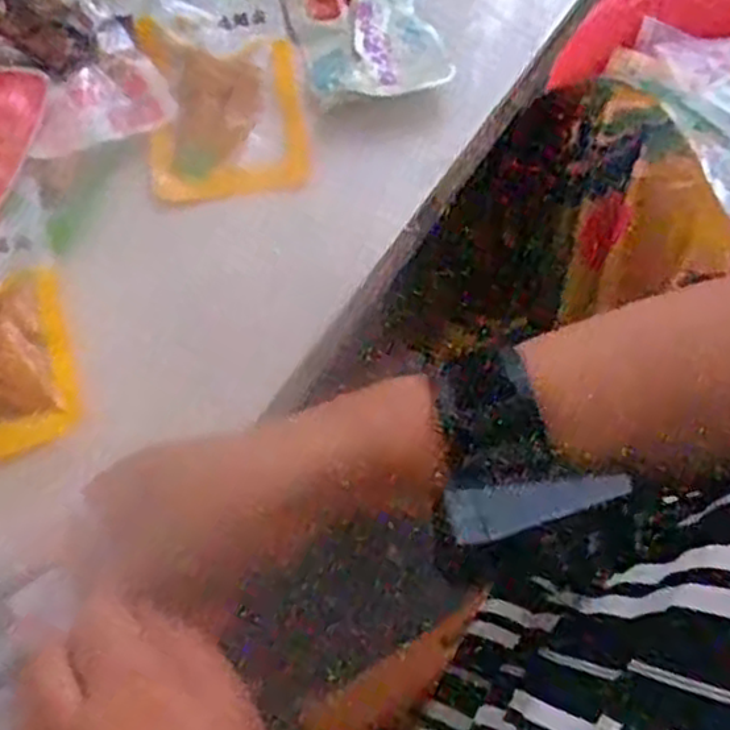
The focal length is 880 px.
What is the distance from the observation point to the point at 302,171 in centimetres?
46.3

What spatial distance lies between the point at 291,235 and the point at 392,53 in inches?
4.61

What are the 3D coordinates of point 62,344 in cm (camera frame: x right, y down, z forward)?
(-14.5, -1.0, 42.3)

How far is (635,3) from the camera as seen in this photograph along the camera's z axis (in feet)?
2.88

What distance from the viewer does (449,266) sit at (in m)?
0.46

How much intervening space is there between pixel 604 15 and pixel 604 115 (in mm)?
419

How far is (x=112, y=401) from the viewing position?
41.2 cm

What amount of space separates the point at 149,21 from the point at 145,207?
0.11m

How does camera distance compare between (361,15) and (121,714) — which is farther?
(361,15)

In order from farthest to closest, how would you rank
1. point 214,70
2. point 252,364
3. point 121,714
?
1. point 214,70
2. point 252,364
3. point 121,714

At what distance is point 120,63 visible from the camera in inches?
18.50

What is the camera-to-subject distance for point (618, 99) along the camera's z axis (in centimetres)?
53.9

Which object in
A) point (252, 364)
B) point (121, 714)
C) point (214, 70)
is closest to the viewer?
point (121, 714)

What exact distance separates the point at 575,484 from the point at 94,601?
179 mm

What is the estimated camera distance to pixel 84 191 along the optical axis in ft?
1.47

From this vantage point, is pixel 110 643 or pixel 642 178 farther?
pixel 642 178

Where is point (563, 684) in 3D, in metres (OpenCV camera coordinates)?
(0.064, 0.102, 0.290)

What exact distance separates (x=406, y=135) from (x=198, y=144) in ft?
0.37

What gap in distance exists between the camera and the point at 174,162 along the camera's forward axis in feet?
1.51

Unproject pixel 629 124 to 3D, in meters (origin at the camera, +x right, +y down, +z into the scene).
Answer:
(0.163, -0.148, 0.528)

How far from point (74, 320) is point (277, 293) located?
0.10 meters

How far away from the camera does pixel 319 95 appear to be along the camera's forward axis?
1.535 feet

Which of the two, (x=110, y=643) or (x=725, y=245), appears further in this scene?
(x=725, y=245)
